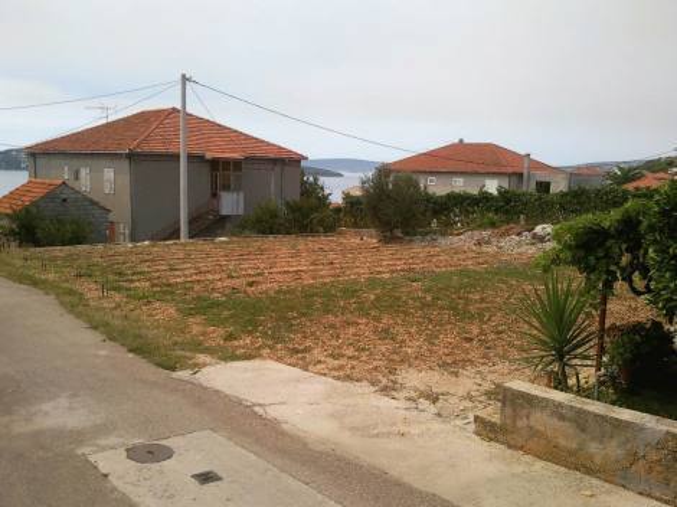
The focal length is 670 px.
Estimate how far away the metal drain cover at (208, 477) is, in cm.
480.9
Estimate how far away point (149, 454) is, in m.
5.215
